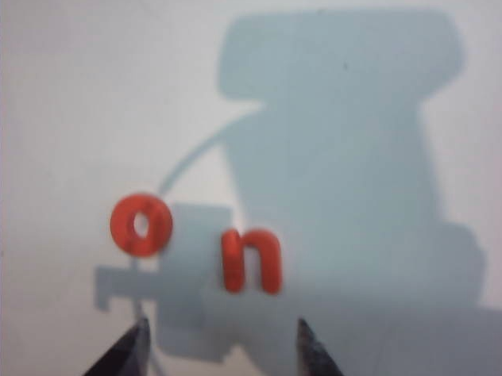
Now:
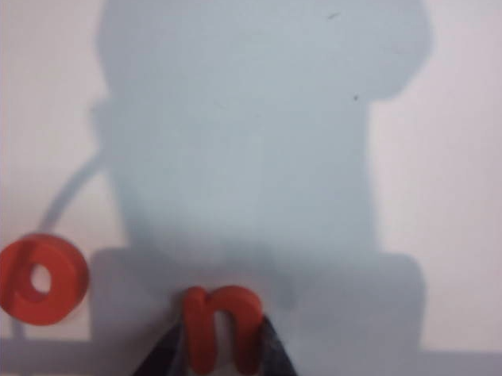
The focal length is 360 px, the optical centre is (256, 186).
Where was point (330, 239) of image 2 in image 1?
[327, 182]
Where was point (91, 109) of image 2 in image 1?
[174, 117]
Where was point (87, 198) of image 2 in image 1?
[175, 171]
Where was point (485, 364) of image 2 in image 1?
[454, 265]
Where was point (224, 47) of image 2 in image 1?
[247, 69]
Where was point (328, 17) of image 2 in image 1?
[307, 42]
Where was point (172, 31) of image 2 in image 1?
[217, 64]
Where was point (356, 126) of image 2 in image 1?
[334, 106]
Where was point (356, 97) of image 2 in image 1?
[331, 88]
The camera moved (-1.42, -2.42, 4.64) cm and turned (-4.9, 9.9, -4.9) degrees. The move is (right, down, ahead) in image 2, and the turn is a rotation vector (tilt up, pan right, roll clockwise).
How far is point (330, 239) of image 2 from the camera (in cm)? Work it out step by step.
Same point in image 1: (327, 182)
Lens distortion: small
With the camera's turn undone = (327, 182) rotated by (4.9, -9.9, 4.9) degrees = (265, 155)
Parallax in y = 155 - 239 = -84 px
Pixels from centre = 155 - 186 = -31 px
Depth = (focal length * move down - pixels from centre * move ahead) / parallax = (360 * (-2.42) - (-31) * 4.64) / (-84) = (-871.2 - (-143.84)) / (-84) = -727.36 / (-84) = 8.7 cm
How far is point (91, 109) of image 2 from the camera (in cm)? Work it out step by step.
Same point in image 1: (174, 117)
Lens distortion: small
With the camera's turn undone = (174, 117) rotated by (4.9, -9.9, 4.9) degrees = (111, 69)
Parallax in y = 69 - 109 = -40 px
Pixels from centre = 69 - 186 = -117 px
Depth = (focal length * move down - pixels from centre * move ahead) / parallax = (360 * (-2.42) - (-117) * 4.64) / (-40) = (-871.2 - (-542.88)) / (-40) = -328.32 / (-40) = 8.2 cm
